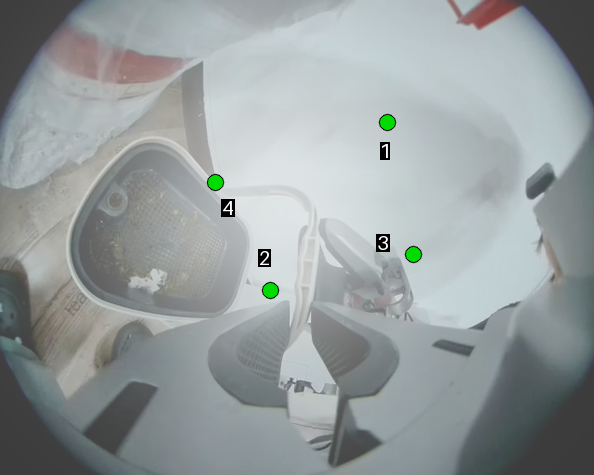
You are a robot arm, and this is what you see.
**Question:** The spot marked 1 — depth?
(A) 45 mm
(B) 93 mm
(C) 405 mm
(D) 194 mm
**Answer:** D

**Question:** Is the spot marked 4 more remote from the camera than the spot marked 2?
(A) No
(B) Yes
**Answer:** A

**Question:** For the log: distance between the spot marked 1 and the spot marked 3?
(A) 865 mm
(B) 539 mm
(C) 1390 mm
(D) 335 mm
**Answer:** D

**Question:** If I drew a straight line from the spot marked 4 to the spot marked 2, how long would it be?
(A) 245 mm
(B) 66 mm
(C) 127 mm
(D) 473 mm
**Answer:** D

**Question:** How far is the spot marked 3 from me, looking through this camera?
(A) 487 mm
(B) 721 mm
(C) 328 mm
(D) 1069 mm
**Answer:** C

